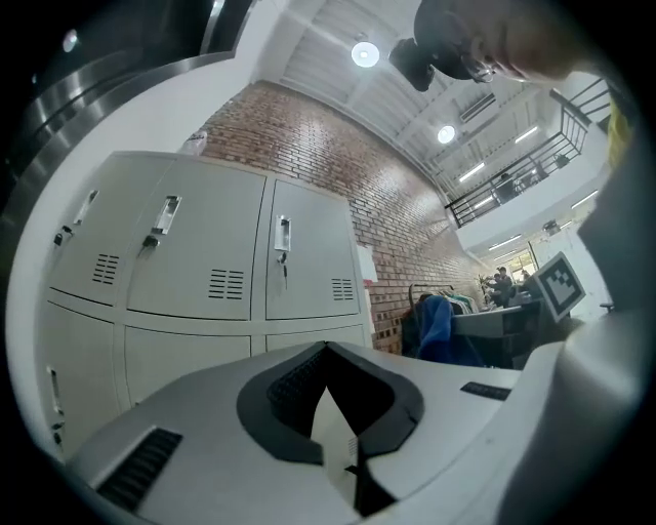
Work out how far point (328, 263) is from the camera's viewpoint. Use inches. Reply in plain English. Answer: The range from the camera to point (328, 263) is 17.2 inches.
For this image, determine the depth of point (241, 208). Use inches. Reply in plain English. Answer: The camera is separated from point (241, 208) by 13.9 inches.
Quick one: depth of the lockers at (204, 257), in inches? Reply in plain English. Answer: The camera is separated from the lockers at (204, 257) by 10.8 inches.
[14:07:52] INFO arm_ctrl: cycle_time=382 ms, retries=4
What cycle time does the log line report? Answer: The log line reports a cycle time of 382 ms.
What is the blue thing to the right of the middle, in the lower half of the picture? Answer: It looks like a piece of blue fabric or clothing hanging down.
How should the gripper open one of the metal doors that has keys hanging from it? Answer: Make sure it is unlocked, then grip the handle and pull gently without catching the hanging keys.
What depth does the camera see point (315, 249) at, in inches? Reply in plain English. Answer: The scene depth at point (315, 249) is 17.0 inches.
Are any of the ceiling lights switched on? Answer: Yes, several are lit.
